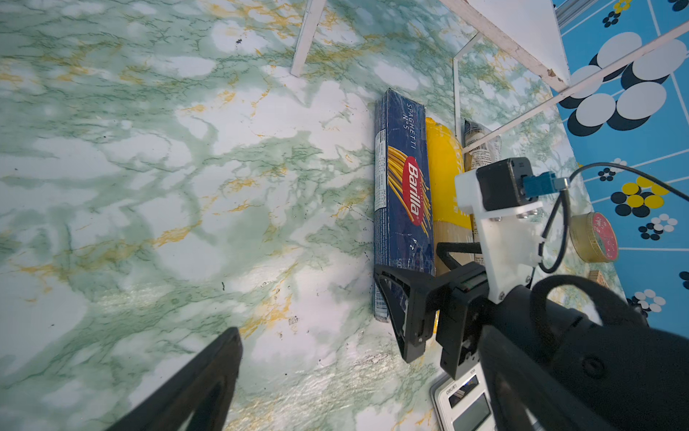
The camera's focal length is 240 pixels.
<question>What is the direct line distance between pixel (467, 117) and pixel (518, 173)?
Options: 32.9 centimetres | 61.5 centimetres</question>
<answer>32.9 centimetres</answer>
<question>How far does pixel (339, 223) lie from the point of view of this shot?
Options: 28.3 centimetres | 59.2 centimetres | 13.6 centimetres | 6.5 centimetres</question>
<answer>28.3 centimetres</answer>
<question>Depth ordering question: pixel (197, 212) in front of pixel (467, 117) relative to the camera?
Options: Yes | No</question>
<answer>Yes</answer>
<question>Give me the range from the camera to pixel (108, 318).
Options: 37.4 centimetres | 71.9 centimetres | 19.5 centimetres | 10.1 centimetres</question>
<answer>19.5 centimetres</answer>
<question>how far away is pixel (577, 100) from the camera in this shot
Options: 61.6 centimetres | 95.7 centimetres | 39.7 centimetres | 148.5 centimetres</question>
<answer>61.6 centimetres</answer>
